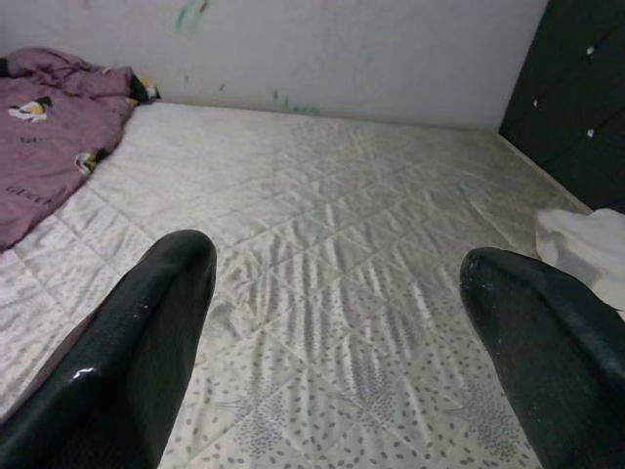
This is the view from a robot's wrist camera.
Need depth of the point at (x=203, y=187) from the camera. 93cm.
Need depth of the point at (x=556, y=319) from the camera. 7cm.
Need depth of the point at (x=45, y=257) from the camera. 69cm.
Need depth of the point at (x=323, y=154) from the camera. 115cm.
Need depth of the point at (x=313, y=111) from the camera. 143cm.
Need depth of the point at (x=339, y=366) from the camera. 57cm.
